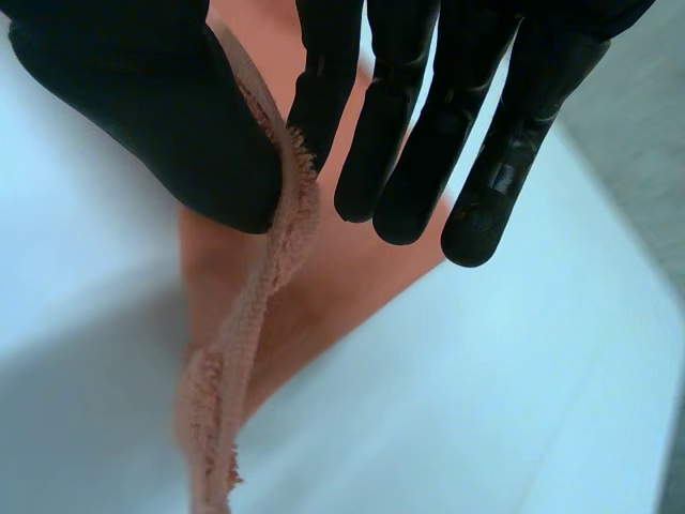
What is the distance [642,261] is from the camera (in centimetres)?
64.8

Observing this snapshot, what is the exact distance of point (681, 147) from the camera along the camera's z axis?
570mm

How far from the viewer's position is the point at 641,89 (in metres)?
0.576

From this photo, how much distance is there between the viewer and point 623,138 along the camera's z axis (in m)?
0.609

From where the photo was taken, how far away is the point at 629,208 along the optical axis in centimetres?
63.4

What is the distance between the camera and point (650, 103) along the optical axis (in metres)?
0.575

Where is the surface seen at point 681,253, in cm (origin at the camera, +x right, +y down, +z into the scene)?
(50.2, 0.0, 61.2)

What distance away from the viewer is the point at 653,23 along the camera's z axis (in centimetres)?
54.5

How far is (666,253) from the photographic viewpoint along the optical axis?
2.047 ft

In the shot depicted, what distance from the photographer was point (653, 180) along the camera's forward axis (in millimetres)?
604
